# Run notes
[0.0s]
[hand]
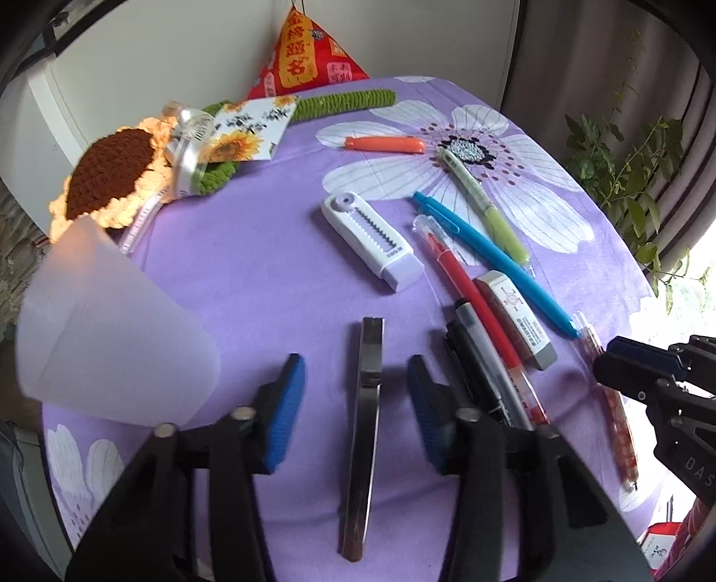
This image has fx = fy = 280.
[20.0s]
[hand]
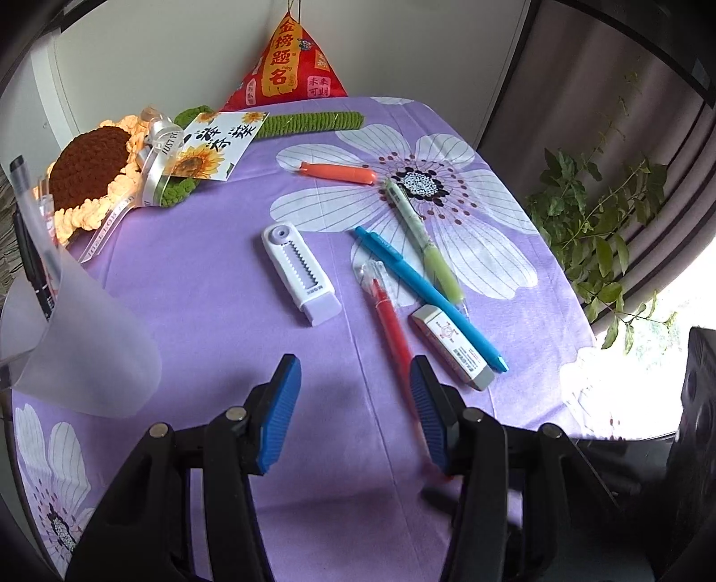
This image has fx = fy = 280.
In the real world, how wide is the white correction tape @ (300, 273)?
Around 1.0 inches
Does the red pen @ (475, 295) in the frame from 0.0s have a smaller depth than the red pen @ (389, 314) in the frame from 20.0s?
Yes
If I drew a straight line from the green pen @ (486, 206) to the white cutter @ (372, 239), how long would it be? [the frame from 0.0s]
Around 3.5 inches
